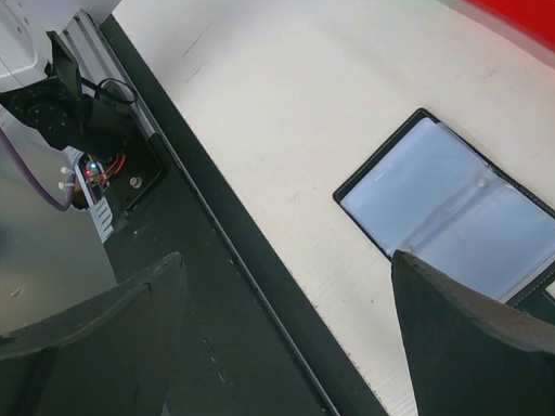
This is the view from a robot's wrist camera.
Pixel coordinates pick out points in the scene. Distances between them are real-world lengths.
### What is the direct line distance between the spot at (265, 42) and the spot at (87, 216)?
approx 0.302 m

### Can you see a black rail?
Yes

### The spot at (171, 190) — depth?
It's roughly 0.465 m from the lens.

